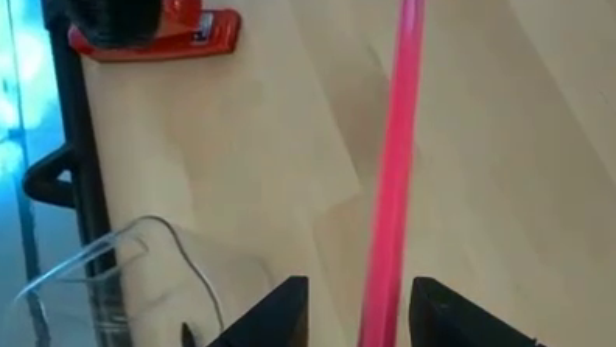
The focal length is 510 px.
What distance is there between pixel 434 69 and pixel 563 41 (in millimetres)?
82

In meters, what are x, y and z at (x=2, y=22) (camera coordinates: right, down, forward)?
(-1.468, -0.720, 2.490)

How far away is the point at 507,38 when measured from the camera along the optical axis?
338mm

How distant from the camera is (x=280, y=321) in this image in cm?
7.8

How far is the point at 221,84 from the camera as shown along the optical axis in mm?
451

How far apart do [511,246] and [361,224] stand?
0.100 meters

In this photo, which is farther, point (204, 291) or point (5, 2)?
point (5, 2)

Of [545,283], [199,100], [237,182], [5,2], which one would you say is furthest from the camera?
[5,2]

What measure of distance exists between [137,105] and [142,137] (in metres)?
0.037

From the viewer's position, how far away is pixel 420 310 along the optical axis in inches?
3.67

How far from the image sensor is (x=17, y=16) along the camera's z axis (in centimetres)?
244.1

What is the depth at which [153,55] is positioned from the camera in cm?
48.6

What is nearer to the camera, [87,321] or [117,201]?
[87,321]

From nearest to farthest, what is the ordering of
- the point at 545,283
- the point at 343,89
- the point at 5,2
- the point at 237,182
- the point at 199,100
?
the point at 545,283
the point at 343,89
the point at 237,182
the point at 199,100
the point at 5,2

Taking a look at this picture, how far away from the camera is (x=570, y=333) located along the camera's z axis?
10.81 inches

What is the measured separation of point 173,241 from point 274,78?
163 millimetres

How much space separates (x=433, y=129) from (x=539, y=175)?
7.5cm

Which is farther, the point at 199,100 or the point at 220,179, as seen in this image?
the point at 199,100

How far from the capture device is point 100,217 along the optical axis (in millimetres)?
475

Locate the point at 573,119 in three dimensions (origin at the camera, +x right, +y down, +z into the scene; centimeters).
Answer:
(16.0, -3.3, 30.4)

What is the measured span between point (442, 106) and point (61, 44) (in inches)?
16.64

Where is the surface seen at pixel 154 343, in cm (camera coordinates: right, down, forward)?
(-12.9, 14.3, 41.5)

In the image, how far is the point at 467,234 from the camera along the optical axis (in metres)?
0.316
